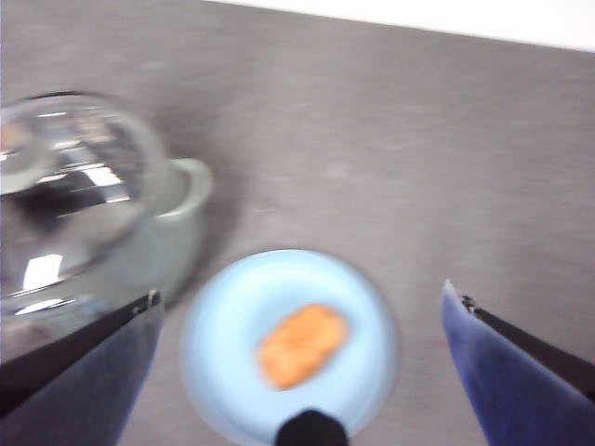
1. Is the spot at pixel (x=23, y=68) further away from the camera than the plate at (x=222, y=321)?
Yes
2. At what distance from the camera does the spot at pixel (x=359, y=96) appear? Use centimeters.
62.5 centimeters
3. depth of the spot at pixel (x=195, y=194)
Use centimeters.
39.4 centimeters
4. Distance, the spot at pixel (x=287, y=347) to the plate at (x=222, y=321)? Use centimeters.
9.9 centimeters
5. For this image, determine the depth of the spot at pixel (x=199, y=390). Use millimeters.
406 millimeters
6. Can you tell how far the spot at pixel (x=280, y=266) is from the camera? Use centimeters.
46.7 centimeters
